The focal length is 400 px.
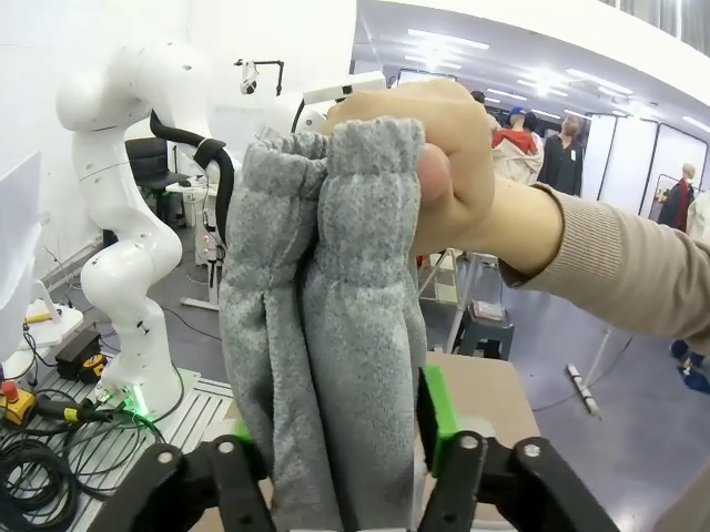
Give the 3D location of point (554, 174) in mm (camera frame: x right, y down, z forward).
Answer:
(2188, -1168, 3959)

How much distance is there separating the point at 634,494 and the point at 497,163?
3.165m

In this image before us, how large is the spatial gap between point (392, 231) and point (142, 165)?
10.774 feet

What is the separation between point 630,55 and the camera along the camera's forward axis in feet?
9.981

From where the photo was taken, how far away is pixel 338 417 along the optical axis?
0.107 m

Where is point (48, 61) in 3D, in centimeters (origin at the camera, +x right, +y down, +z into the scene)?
(-206.8, -147.7, 182.7)

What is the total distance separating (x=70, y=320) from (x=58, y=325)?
0.136 ft

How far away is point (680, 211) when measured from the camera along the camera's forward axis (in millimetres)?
2991

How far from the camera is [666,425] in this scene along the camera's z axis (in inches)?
74.48

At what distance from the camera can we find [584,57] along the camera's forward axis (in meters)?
3.483

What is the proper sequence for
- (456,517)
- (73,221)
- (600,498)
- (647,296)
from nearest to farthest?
(456,517) → (647,296) → (600,498) → (73,221)

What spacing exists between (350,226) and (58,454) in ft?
2.814

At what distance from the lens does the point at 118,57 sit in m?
0.499

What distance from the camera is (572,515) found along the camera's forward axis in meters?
0.070

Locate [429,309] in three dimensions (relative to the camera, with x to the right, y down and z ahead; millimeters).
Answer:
(577, 227, 3082)

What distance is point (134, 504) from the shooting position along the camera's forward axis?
73mm

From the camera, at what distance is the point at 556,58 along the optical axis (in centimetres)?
395.0

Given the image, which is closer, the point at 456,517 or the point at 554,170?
the point at 456,517

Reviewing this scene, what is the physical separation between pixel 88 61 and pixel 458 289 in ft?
11.314

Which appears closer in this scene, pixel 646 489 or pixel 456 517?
pixel 456 517

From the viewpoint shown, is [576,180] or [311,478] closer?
[311,478]

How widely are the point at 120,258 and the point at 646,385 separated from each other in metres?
3.102

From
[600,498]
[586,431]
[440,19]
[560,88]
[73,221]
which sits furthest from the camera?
[560,88]
